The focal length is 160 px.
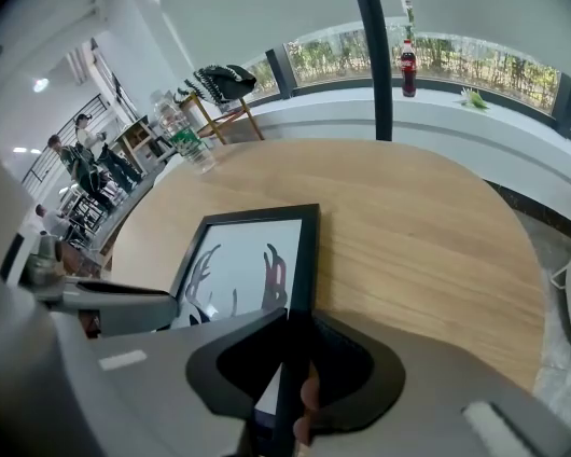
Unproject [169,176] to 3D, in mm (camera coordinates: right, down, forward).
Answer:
(-458, -204, 557)

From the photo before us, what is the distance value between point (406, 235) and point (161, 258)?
13.52 inches

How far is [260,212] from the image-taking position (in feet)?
0.530

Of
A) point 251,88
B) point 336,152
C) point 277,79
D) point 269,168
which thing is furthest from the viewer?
point 277,79

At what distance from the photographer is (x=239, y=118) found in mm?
1082

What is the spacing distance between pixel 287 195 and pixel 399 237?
142 mm

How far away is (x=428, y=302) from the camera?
0.087 meters

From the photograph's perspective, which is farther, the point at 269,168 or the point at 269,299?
the point at 269,168

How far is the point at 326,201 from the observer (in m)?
0.181

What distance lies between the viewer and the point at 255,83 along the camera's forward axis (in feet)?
2.323

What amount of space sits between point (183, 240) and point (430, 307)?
31.2cm

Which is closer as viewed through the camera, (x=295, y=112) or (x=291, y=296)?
(x=291, y=296)

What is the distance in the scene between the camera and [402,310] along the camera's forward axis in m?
0.093

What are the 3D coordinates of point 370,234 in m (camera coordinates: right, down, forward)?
(0.078, 0.005, 0.137)

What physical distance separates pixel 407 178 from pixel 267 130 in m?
1.137

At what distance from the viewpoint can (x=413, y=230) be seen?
122mm

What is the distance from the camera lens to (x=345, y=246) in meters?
0.140

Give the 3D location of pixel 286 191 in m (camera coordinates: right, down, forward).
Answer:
(0.000, -0.051, 0.218)

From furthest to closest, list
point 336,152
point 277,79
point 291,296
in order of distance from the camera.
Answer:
point 277,79
point 336,152
point 291,296

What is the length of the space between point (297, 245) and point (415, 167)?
181 mm

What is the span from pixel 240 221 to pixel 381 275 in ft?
0.459

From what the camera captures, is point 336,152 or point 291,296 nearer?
point 291,296

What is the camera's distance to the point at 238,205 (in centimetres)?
23.9
